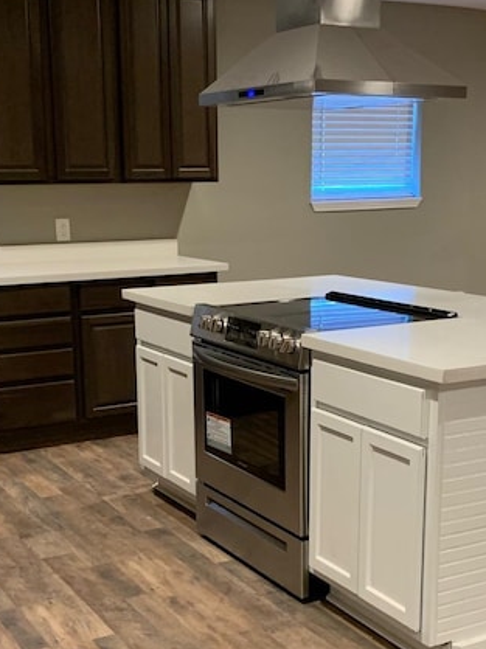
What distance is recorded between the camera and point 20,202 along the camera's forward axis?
541 centimetres

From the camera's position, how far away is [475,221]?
6996 mm

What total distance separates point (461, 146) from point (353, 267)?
3.89ft

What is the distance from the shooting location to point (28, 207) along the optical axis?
5439mm

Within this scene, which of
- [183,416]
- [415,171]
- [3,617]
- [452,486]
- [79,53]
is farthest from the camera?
[415,171]

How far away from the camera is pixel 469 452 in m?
2.60

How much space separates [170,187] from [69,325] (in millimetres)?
1247

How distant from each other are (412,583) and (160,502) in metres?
1.72

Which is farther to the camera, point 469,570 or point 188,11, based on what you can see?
point 188,11

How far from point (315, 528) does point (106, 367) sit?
7.40 ft

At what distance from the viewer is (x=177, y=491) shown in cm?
409

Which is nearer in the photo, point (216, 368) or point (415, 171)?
point (216, 368)

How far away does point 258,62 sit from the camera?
11.8 feet

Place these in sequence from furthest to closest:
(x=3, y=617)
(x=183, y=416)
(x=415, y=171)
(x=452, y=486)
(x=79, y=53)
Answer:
(x=415, y=171)
(x=79, y=53)
(x=183, y=416)
(x=3, y=617)
(x=452, y=486)

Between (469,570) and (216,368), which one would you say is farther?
(216,368)

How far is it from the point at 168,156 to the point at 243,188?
0.76 metres

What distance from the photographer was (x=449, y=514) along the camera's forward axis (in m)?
2.60

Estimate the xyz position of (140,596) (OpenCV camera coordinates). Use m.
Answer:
(-0.34, 0.89, 3.24)

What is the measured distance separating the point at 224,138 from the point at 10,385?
2.05 meters

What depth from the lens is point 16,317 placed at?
15.9 ft

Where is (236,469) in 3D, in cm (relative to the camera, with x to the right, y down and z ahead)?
(-2, 51, 348)

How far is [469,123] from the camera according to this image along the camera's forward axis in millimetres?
6885

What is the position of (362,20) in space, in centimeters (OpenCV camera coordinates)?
(42, -105, 357)
